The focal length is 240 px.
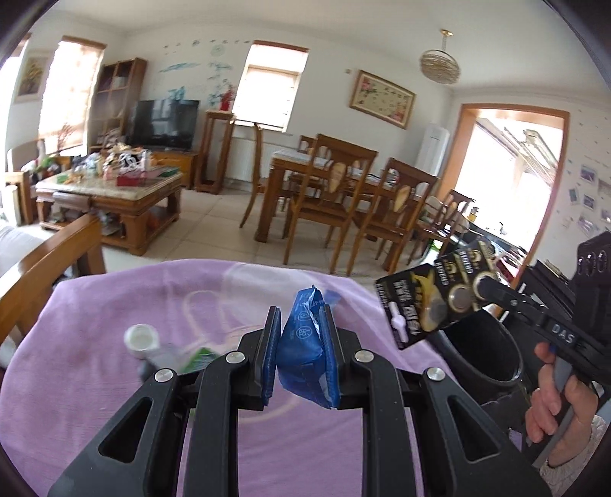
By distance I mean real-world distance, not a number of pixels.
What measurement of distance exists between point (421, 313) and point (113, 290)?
36.0cm

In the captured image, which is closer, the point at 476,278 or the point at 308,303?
the point at 308,303

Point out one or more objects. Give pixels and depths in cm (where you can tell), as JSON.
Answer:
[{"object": "crumpled blue wrapper", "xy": [303, 344], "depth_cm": 10.3}, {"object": "battery card", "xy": [435, 302], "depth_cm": 17.0}, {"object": "cluttered coffee table", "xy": [115, 190], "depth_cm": 121.0}, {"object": "purple cloth", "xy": [115, 382]}, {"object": "small silver-capped tube", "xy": [143, 340], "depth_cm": 20.6}, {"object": "black bin", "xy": [480, 351], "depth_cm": 42.6}]

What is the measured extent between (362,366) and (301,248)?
7.028ft

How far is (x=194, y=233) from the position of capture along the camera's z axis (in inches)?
76.17

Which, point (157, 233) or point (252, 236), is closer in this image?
point (157, 233)

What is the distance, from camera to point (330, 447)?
0.163 m

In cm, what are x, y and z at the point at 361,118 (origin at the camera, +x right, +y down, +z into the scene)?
(91.2, -207.4, 306.3)

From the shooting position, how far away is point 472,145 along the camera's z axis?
3011 mm

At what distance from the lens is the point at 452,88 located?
2.672 meters

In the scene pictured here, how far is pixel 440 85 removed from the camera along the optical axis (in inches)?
106.23

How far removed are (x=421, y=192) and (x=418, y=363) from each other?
1.723 metres

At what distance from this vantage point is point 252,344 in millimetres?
94

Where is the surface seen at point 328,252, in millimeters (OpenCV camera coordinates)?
(274, -34, 2290)

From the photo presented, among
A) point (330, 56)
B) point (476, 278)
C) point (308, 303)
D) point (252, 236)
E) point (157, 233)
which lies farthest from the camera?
point (330, 56)

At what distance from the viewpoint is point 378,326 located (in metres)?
0.327

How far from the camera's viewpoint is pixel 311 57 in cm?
256.4

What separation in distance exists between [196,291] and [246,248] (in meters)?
1.688
